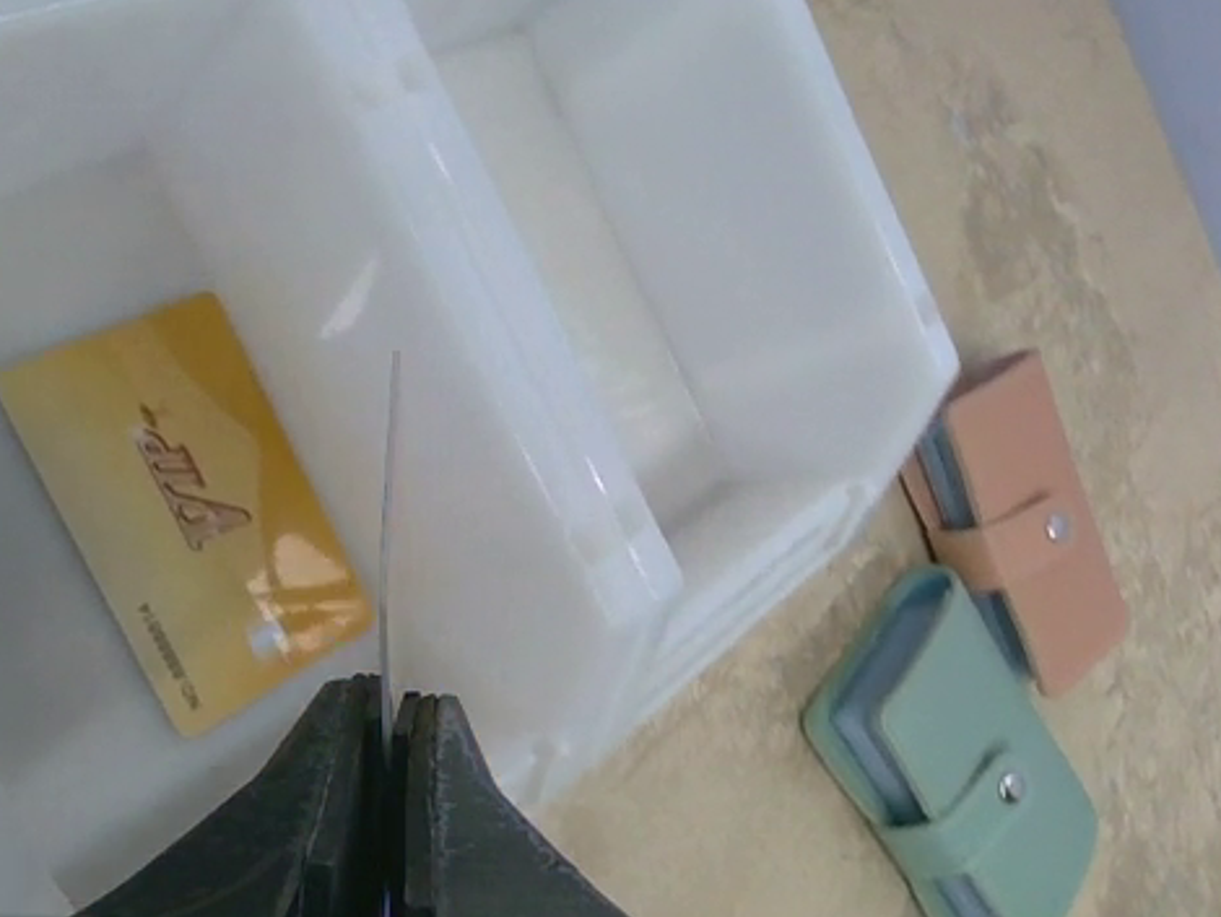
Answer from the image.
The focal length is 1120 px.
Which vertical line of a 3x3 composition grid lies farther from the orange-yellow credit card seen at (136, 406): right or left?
right

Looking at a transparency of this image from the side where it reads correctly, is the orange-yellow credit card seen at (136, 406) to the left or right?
left

